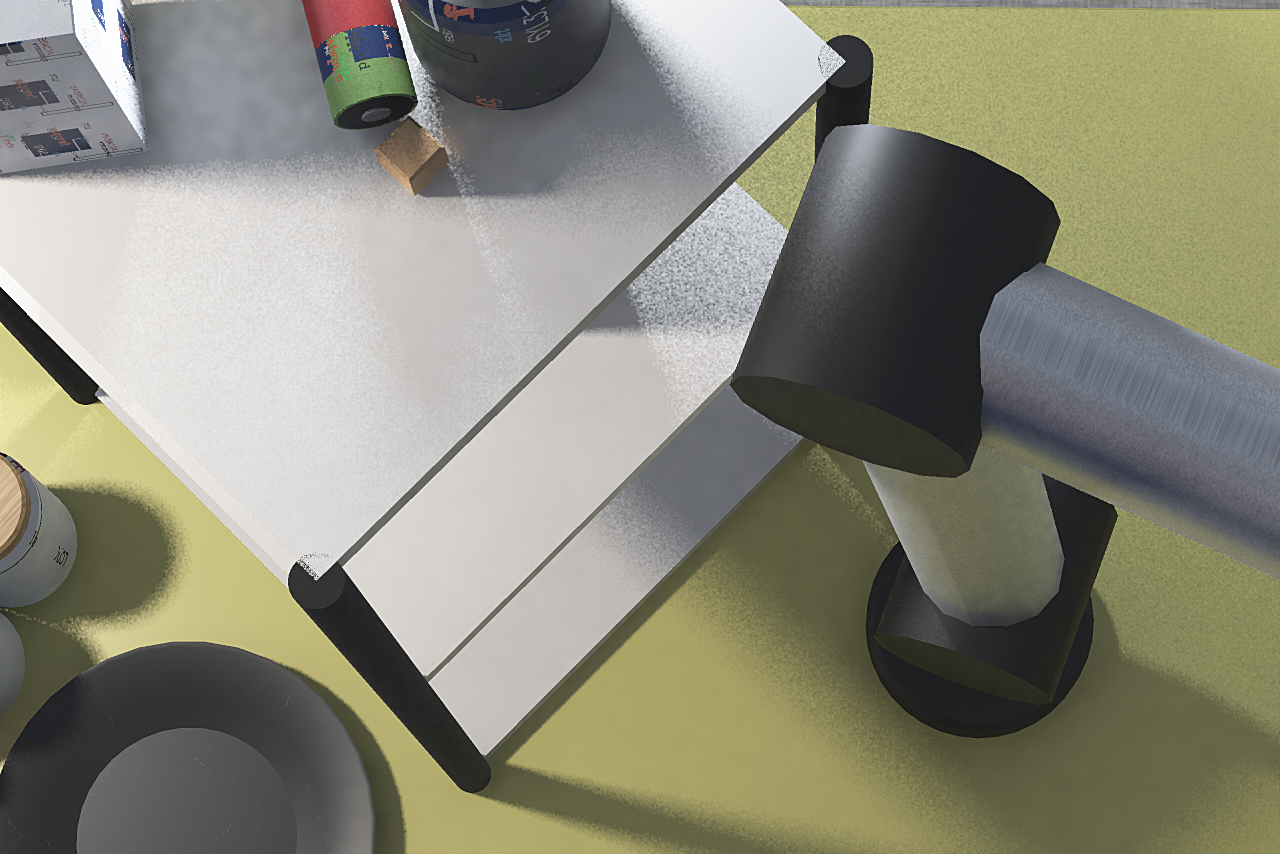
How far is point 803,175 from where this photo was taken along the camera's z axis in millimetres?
1849

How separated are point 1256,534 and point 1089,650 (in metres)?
0.577

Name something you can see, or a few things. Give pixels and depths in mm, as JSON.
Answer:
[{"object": "block", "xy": [411, 155], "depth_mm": 1196}]

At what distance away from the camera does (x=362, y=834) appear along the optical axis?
5.759 feet

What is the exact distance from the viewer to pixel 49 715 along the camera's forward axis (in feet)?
5.830

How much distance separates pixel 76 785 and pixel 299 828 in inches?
5.05

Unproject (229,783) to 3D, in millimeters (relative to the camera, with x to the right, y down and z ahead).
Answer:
(-230, 200, 1780)

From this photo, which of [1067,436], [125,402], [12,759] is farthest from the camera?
[12,759]

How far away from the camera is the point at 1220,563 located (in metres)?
1.788

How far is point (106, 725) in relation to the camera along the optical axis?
5.856ft

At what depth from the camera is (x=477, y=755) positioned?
1699 millimetres

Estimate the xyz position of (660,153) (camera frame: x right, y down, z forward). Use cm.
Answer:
(0.8, -10.4, 121.2)

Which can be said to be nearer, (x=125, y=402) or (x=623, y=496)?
(x=125, y=402)

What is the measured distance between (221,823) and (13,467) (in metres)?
0.235

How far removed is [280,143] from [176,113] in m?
0.043

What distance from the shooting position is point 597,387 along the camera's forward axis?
59.16 inches

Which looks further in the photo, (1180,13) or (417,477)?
(1180,13)

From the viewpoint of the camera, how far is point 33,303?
1.524 meters
